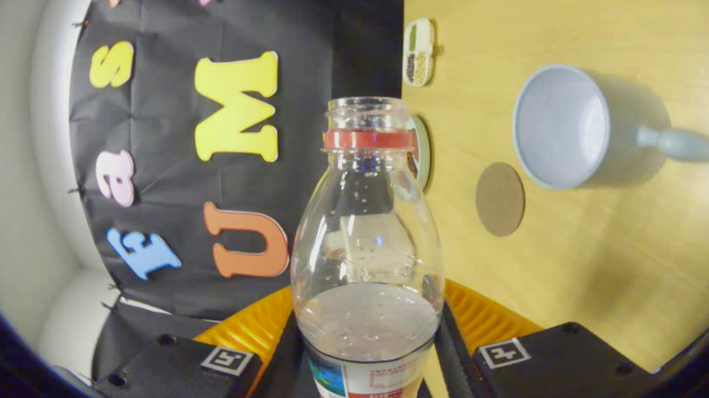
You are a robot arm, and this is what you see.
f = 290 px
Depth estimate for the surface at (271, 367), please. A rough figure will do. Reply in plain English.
Estimated at 75mm.
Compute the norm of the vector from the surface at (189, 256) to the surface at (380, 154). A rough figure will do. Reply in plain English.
Looks like 1106mm.
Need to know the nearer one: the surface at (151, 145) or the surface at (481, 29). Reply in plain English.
The surface at (481, 29) sits closer.
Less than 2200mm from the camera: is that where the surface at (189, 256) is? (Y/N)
Y
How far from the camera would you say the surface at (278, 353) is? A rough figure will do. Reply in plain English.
About 84mm.
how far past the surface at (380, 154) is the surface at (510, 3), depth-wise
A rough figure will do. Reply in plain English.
The gap is 120mm.
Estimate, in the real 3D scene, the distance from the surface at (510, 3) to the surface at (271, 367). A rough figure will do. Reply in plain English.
About 398mm, straight-line.
